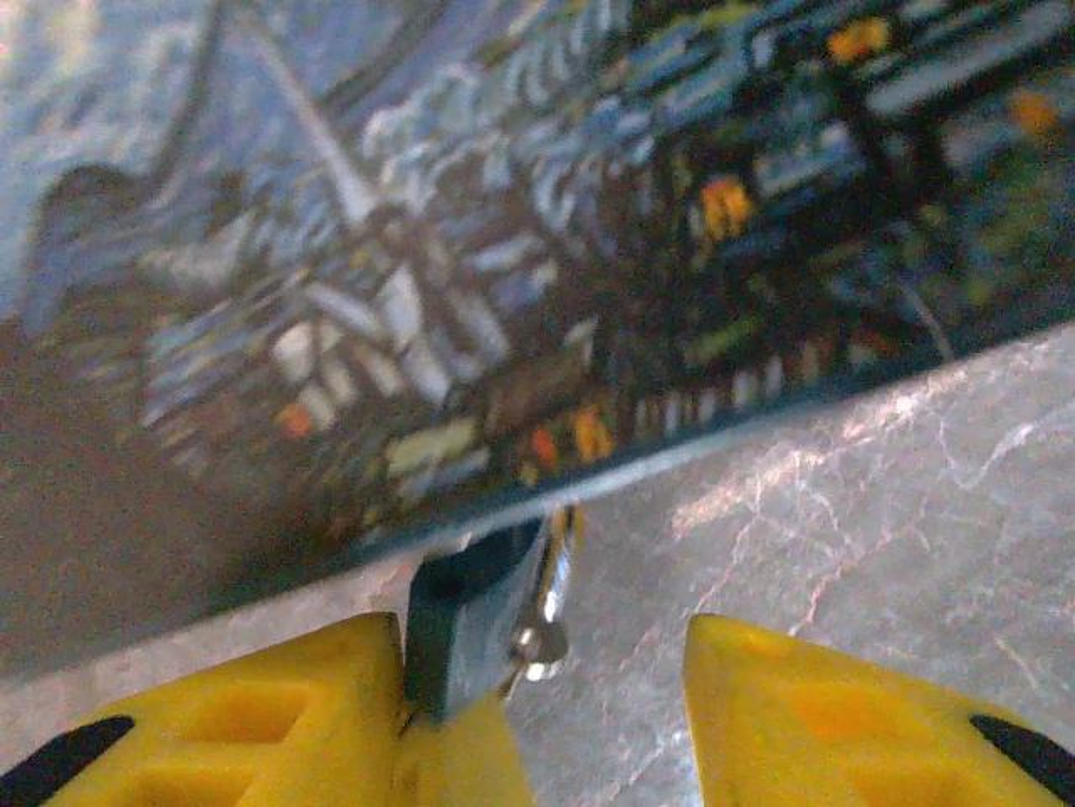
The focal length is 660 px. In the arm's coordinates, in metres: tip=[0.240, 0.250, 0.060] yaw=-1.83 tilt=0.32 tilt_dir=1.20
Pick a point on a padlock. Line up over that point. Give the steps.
Padlock: at (471, 614)
Spot straight below the gripper: (617, 484)
Offset right in the picture ≈ -0.007 m
Offset up in the picture ≈ 0.012 m (as if seen from straight overhead; perspective puts the point's pixel below the landing spot)
Picture right, in the arm's axes = (cos(yaw), sin(yaw)) = (cos(-1.83), sin(-1.83)) = (-0.256, -0.967)
Picture up, in the arm's axes = (-sin(yaw), cos(yaw)) = (0.967, -0.256)
Move = offset right * picture right + offset up * picture up = -0.007 * (-0.256, -0.967) + 0.012 * (0.967, -0.256) = (0.013, 0.004) m
New position = tip + move = (0.240, 0.250) + (0.013, 0.004) = (0.253, 0.254) m
Length of the move = sqrt(0.013^2 + 0.004^2) = 0.014 m
Lined up before moving (within 0.02 m)? 0.014 < 0.02, so yes
